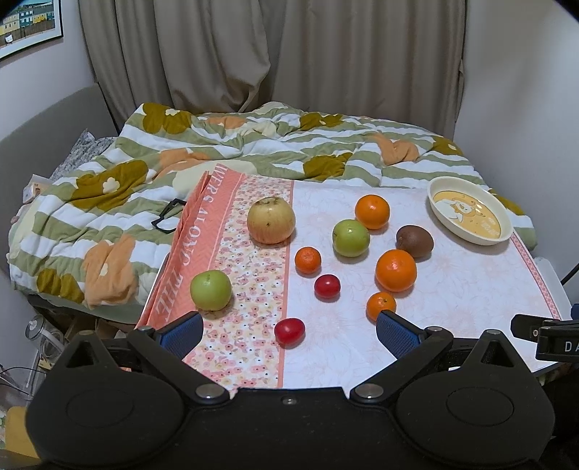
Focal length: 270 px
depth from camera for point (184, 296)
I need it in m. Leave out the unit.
0.345
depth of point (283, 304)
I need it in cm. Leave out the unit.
34.0
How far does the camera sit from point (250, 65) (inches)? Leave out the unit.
44.0
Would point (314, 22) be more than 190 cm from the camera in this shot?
No
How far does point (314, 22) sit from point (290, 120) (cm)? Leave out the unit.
61.0
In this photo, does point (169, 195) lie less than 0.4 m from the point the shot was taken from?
No
